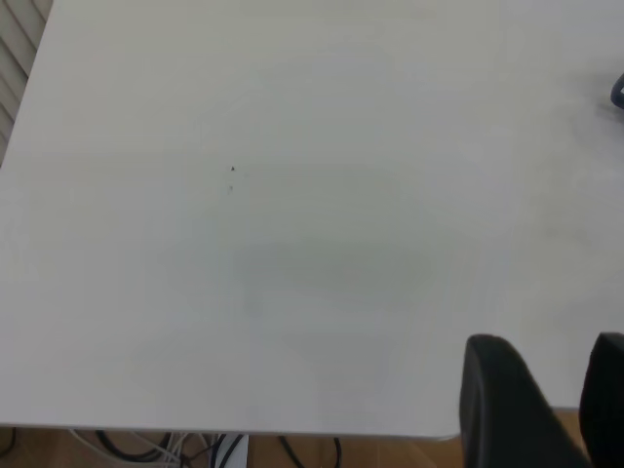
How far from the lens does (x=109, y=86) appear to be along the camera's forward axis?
0.60 meters

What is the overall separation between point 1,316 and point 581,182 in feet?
1.64

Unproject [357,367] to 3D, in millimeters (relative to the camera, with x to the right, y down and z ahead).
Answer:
(30, 97, 458)

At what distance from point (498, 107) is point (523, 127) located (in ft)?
0.10

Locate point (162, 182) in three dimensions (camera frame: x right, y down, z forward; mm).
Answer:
(-141, -53, 542)

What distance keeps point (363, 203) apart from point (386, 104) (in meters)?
0.11

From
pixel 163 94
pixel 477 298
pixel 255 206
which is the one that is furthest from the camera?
pixel 163 94

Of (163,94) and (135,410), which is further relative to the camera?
(163,94)

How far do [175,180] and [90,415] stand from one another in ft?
0.69

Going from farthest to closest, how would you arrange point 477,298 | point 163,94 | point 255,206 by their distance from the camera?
point 163,94
point 255,206
point 477,298

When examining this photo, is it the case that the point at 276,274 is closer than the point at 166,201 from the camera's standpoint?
Yes

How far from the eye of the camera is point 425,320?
474 mm

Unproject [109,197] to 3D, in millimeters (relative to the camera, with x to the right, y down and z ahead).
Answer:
(-187, -39, 537)

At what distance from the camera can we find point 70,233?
1.708ft

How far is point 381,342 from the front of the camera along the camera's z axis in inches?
18.36

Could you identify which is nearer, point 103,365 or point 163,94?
point 103,365

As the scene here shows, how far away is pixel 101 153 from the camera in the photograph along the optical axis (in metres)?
0.56

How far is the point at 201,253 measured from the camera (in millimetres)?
508

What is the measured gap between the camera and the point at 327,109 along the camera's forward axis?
576mm

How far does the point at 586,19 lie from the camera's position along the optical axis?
2.030 feet

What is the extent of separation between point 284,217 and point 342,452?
68.8 centimetres

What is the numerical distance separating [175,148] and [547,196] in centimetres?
33.8

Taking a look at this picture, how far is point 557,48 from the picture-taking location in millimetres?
602
